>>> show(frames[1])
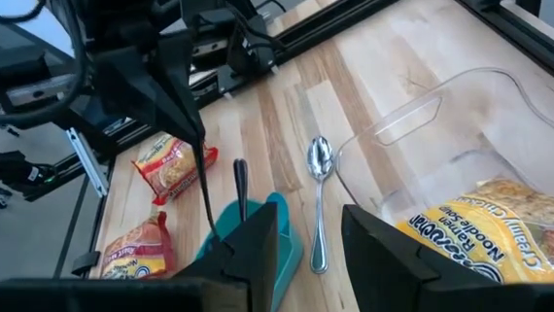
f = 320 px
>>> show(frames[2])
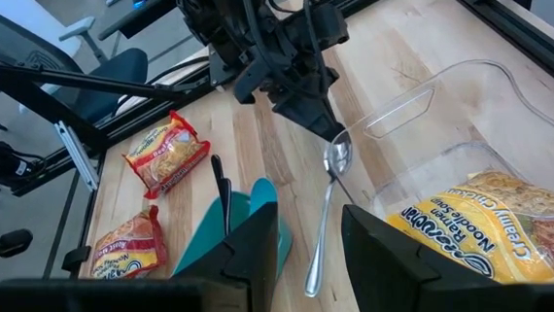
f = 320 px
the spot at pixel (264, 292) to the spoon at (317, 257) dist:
290mm
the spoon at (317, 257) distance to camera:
351mm
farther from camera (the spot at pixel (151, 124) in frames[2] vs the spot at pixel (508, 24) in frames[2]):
The spot at pixel (151, 124) in frames[2]
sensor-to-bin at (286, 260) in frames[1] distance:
359mm
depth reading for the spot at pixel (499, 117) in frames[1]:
354mm
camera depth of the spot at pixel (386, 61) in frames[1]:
489mm
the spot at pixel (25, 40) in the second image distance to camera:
1662mm
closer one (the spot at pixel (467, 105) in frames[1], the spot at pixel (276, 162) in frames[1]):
The spot at pixel (467, 105) in frames[1]
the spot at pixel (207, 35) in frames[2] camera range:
550mm
